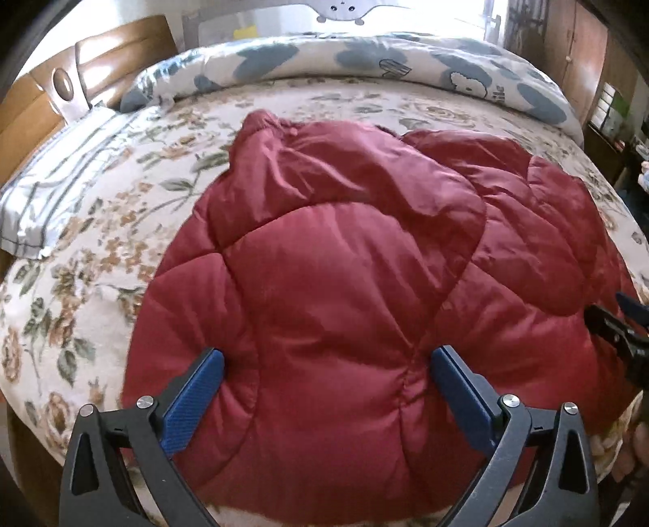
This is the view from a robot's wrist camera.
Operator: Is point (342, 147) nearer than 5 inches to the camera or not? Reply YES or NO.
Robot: NO
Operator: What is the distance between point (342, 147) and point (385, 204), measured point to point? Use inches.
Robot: 2.6 inches
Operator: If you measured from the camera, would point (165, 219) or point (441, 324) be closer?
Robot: Point (441, 324)
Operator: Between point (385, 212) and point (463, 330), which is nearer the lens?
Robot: Point (463, 330)
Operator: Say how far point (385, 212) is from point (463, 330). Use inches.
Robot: 3.0 inches
